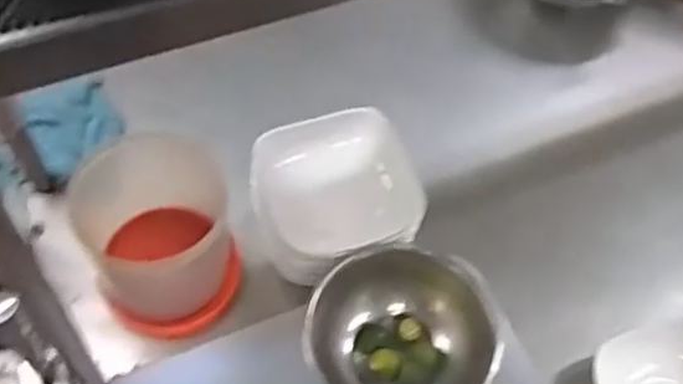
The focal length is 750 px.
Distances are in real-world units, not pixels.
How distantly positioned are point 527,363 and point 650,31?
0.581 meters

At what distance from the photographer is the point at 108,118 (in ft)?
2.820

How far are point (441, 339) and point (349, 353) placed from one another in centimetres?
8.8

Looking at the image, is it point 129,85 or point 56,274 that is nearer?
point 56,274

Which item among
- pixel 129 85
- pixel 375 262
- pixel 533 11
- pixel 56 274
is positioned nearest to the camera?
pixel 375 262

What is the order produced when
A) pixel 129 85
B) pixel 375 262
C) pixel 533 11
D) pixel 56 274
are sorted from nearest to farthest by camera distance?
pixel 375 262
pixel 56 274
pixel 129 85
pixel 533 11

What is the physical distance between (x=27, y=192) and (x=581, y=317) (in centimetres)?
63.2

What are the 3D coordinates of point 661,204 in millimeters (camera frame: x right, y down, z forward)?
(391, 15, 919)

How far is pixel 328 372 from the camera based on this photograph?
66.1 cm

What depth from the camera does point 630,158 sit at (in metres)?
0.900

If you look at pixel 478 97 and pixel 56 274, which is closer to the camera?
pixel 56 274

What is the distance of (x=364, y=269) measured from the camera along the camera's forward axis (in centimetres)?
68.0

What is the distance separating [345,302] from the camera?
2.260 feet

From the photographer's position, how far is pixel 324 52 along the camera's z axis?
1.062m

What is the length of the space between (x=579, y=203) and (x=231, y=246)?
1.339ft

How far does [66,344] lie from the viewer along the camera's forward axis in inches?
25.60

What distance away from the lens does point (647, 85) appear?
3.483 ft

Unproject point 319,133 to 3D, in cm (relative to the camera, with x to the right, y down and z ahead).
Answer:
(-2.2, -5.9, 75.8)

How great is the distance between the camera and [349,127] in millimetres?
766

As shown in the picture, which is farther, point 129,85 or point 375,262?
point 129,85

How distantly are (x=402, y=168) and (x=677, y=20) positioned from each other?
1.899 feet

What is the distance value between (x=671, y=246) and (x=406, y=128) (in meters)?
0.388

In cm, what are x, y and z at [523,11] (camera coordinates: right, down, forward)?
(25.5, -25.3, 105.3)
